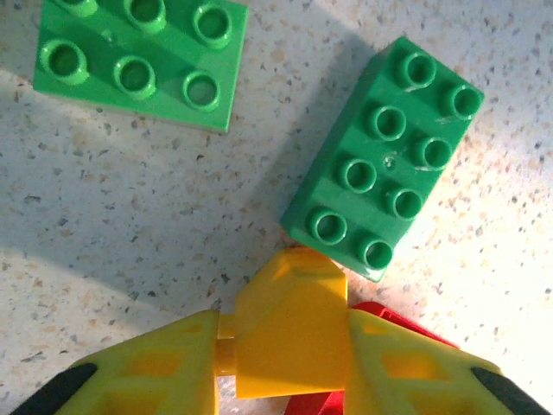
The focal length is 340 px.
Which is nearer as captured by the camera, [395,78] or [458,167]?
[395,78]

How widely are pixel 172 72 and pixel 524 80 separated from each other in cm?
11.9

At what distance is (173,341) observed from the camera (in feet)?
0.236

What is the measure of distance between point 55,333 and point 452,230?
0.457ft

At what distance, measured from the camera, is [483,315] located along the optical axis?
127mm

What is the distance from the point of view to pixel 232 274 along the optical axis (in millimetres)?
112

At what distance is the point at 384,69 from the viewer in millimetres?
91

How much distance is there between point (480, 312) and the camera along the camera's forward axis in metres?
0.127

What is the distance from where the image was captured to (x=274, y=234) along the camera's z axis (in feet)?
0.369

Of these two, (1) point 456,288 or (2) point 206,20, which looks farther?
(1) point 456,288

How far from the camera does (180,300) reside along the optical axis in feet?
0.364

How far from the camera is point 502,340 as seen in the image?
0.427 ft

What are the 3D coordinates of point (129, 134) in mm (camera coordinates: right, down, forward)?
(-45, -22, 103)

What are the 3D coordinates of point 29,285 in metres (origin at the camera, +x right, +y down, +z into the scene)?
(-0.077, 0.025, 0.104)

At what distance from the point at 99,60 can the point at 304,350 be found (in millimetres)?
86

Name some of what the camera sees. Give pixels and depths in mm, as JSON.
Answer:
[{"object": "desk", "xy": [130, 225], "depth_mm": 106}, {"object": "yellow lego", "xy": [290, 328], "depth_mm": 81}]

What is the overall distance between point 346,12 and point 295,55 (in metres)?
0.022

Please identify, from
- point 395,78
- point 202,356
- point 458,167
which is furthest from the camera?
point 458,167
